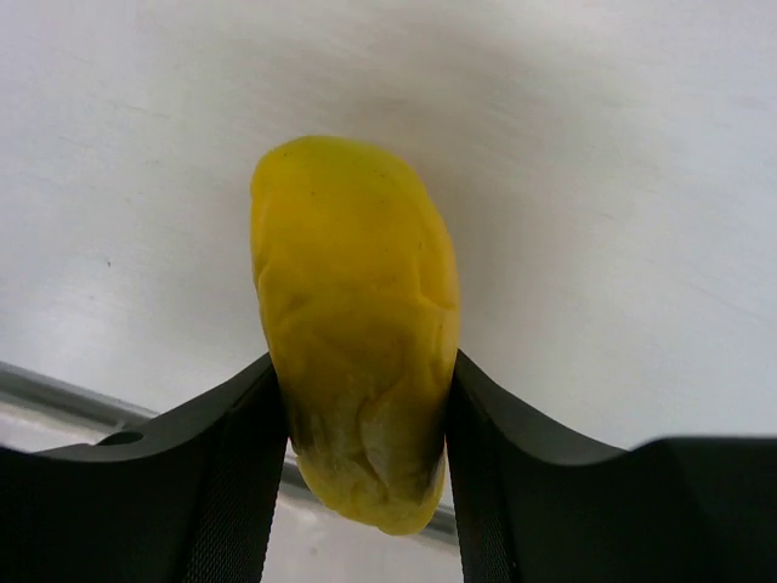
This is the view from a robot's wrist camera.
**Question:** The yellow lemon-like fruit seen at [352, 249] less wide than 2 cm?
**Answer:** nope

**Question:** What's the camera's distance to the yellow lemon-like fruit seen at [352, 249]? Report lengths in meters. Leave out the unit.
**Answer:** 0.09

